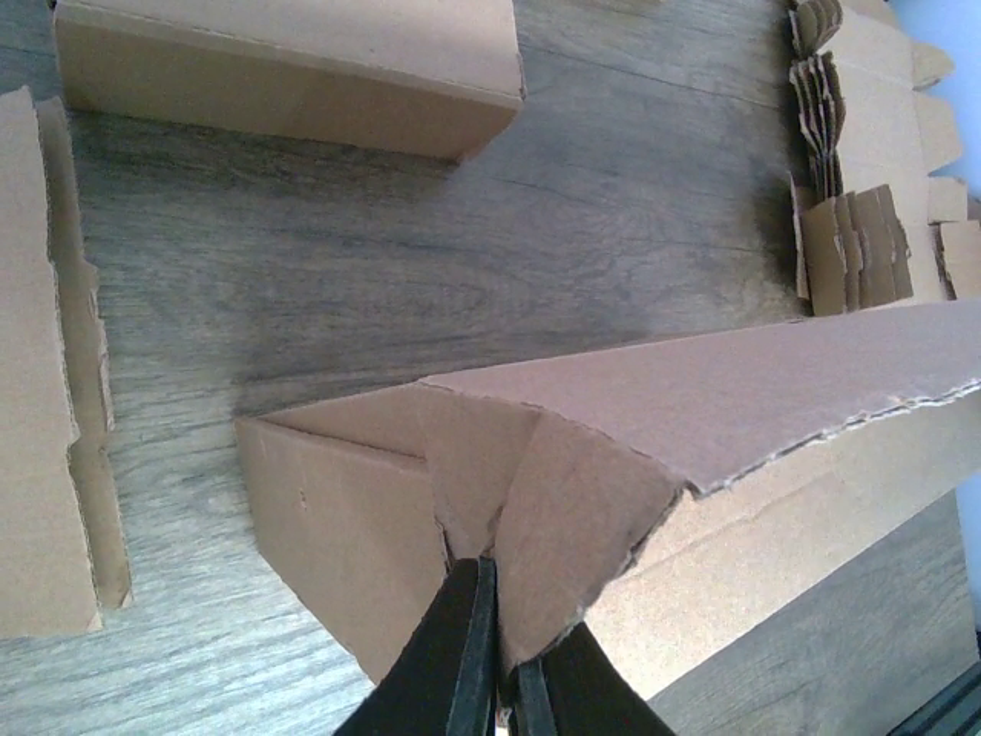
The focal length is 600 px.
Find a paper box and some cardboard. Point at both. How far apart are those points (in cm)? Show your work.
Paper box: pixel (710, 474), depth ≈ 5.8 cm
Cardboard: pixel (410, 75), depth ≈ 25.0 cm
Offset in the image plane ≈ 14.6 cm
Depth offset = 25.0 − 5.8 = 19.2 cm
Straight-line distance = √(offset in the image plane² + depth offset²) = √(14.6² + 19.2²) = 24.1 cm
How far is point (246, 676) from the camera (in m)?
0.248
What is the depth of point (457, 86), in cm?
26.2
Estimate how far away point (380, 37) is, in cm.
24.3
